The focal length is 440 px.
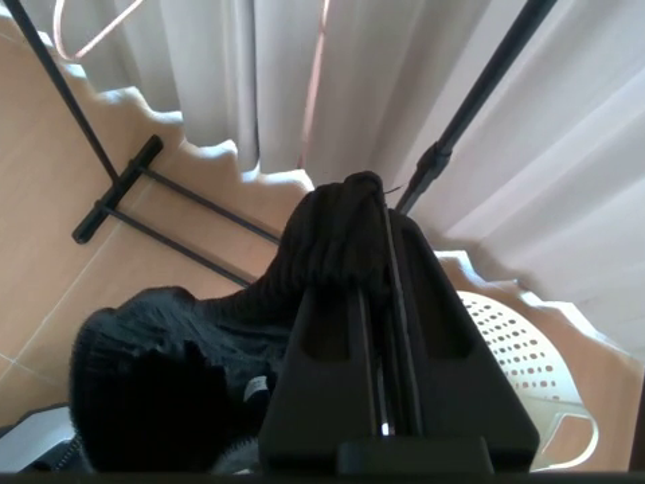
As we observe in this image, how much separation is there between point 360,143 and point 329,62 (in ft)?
0.876

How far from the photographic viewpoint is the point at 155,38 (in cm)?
108.4

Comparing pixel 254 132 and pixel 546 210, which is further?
pixel 254 132

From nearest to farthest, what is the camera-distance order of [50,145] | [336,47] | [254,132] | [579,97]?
[579,97] < [336,47] < [254,132] < [50,145]

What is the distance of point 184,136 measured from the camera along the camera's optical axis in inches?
57.45

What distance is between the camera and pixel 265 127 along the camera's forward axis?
45.44 inches

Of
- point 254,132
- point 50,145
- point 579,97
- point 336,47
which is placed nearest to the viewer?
point 579,97

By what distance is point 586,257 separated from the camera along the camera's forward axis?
3.351 ft

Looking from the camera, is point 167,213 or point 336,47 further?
point 167,213

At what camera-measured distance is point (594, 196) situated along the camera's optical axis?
846mm

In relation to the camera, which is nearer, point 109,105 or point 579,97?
point 579,97

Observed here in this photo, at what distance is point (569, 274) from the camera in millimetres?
1116

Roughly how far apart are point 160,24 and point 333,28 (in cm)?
49.8

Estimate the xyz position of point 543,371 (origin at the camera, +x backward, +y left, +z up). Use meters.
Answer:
(-1.053, -0.549, -0.322)

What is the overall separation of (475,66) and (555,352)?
695 millimetres

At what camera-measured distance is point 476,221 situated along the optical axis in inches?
44.22

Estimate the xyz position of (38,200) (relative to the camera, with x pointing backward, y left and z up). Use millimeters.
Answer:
(-1320, 845, 122)

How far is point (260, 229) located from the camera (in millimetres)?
1373

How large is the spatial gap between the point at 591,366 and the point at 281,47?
52.46 inches

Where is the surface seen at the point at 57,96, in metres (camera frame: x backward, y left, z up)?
(-1.464, 0.877, 0.483)

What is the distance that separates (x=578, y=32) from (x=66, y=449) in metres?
1.161

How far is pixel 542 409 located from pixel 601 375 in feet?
1.639

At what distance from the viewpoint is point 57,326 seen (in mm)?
1196
